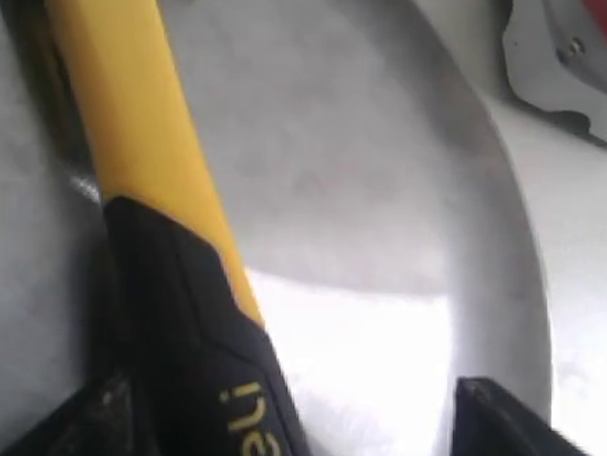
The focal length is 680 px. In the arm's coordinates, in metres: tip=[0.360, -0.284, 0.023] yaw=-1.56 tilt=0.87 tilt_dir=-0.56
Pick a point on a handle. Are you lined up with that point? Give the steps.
Handle: pixel (146, 150)
Spot straight below the gripper: (277, 429)
Gap right in the image ≈ -0.023 m
Gap up in the image ≈ 0.057 m
Image right, in the arm's axes = (cos(yaw), sin(yaw)) = (cos(-1.56), sin(-1.56)) = (0.011, -1.000)
Image up, in the arm's axes = (-sin(yaw), cos(yaw)) = (1.000, 0.011)
Move = gap right × image right + gap up × image up = -0.023 × (0.011, -1.000) + 0.057 × (1.000, 0.011) = (0.057, 0.024) m
Target = tip + move = (0.360, -0.284) + (0.057, 0.024) = (0.417, -0.260) m
Distance to move = √(0.057² + 0.024²) = 0.062 m
Lined up (within 0.02 m)? 0.062 ≥ 0.02, so no
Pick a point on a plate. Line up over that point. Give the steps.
Plate: pixel (389, 207)
Spot straight below the gripper: (277, 429)
Gap right in the image ≈ 0.062 m
Gap up in the image ≈ 0.070 m
Image right, in the arm's axes = (cos(yaw), sin(yaw)) = (cos(-1.56), sin(-1.56)) = (0.011, -1.000)
Image up, in the arm's axes = (-sin(yaw), cos(yaw)) = (1.000, 0.011)
Move = gap right × image right + gap up × image up = 0.062 × (0.011, -1.000) + 0.070 × (1.000, 0.011) = (0.071, -0.061) m
Target = tip + move = (0.360, -0.284) + (0.071, -0.061) = (0.431, -0.345) m
Distance to move = √(0.071² + (-0.061)²) = 0.094 m
Lined up to begin with (within 0.02 m)? 0.094 ≥ 0.02, so no
